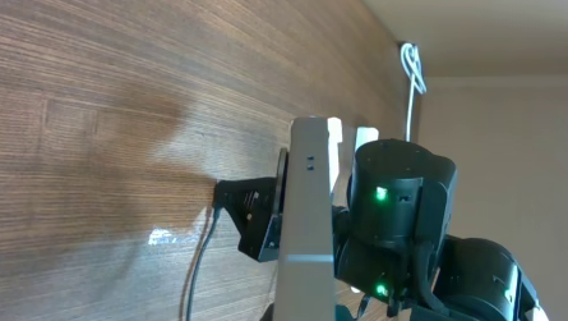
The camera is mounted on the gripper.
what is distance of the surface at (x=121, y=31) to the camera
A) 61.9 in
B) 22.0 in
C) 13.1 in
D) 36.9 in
C) 13.1 in
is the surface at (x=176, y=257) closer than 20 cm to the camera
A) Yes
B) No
B) No
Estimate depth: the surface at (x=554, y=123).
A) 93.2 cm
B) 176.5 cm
A) 93.2 cm
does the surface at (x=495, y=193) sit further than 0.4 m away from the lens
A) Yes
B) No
A) Yes
